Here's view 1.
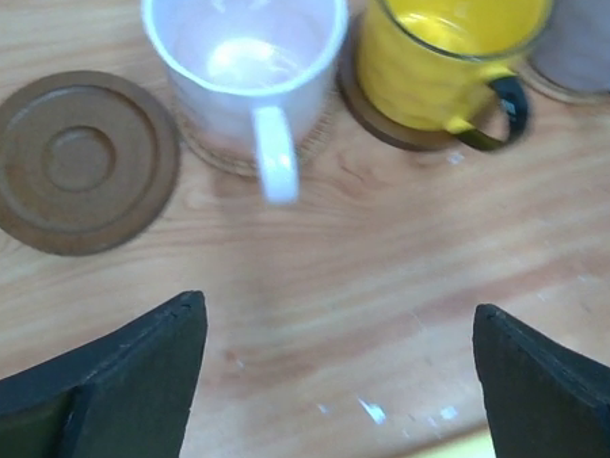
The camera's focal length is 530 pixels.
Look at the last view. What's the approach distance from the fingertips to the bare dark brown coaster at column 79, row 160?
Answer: 0.144 m
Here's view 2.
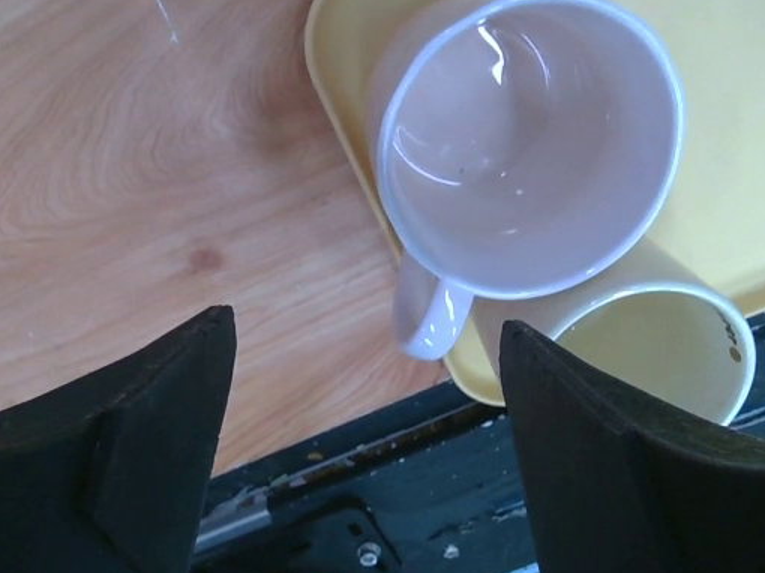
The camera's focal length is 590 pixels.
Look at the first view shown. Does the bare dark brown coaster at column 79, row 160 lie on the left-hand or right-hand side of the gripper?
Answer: left
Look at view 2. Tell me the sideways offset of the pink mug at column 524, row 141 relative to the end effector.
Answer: 0.064 m to the right
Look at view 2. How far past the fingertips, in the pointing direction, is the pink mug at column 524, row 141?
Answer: 0.114 m
